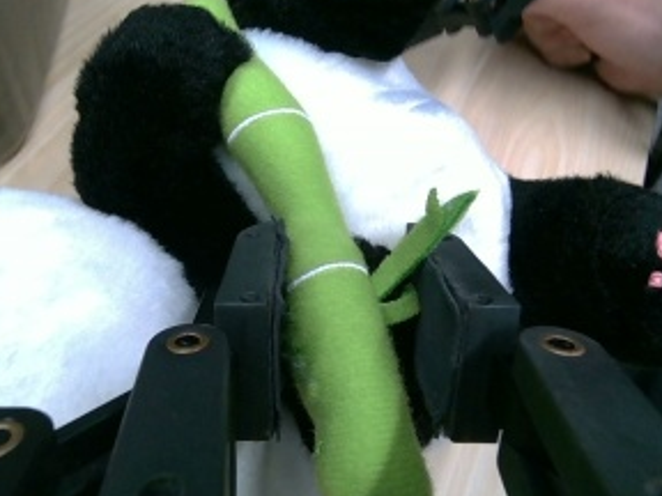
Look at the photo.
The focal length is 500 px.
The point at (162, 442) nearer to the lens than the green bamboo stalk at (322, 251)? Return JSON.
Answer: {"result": true}
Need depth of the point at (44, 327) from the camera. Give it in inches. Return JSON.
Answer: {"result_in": 3.5}
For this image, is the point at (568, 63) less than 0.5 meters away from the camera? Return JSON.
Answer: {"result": true}
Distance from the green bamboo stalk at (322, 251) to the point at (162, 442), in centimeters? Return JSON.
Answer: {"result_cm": 5.1}
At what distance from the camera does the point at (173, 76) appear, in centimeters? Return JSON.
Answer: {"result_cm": 11.5}
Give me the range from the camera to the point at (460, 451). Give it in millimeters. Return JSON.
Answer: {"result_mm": 196}
